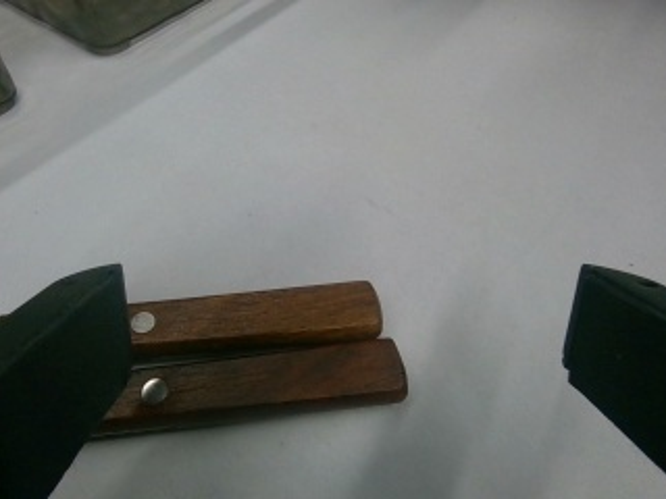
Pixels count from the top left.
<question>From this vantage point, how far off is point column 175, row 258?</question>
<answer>Maybe 13.5 cm.</answer>
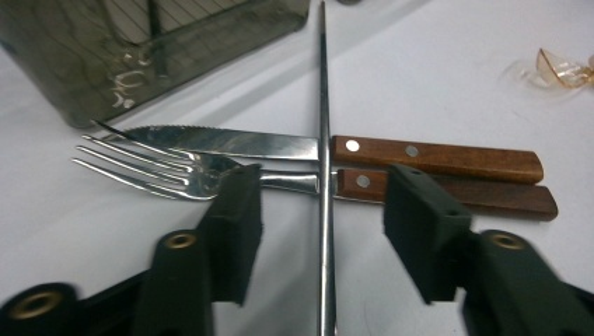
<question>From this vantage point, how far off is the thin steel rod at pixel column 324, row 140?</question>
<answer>Maybe 14.7 cm.</answer>
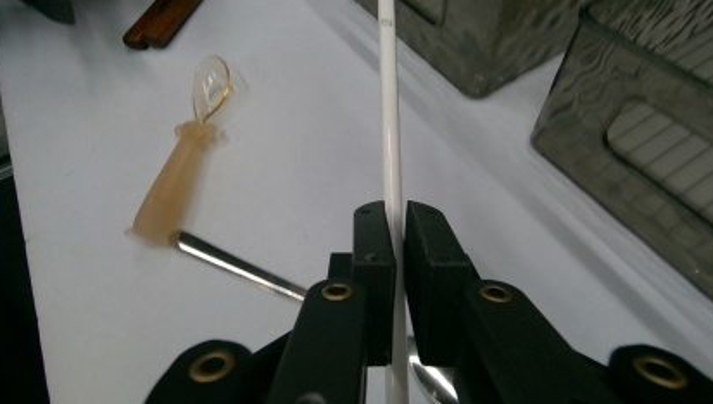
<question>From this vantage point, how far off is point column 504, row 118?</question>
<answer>Maybe 21.8 cm.</answer>
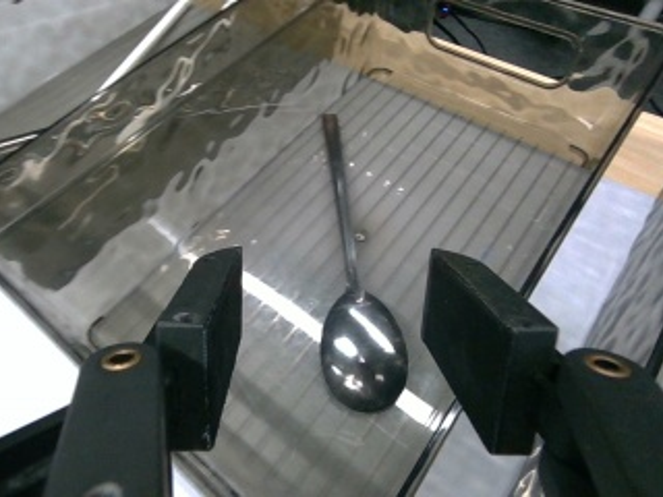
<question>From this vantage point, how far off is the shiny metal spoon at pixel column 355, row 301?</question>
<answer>Maybe 20.3 cm.</answer>
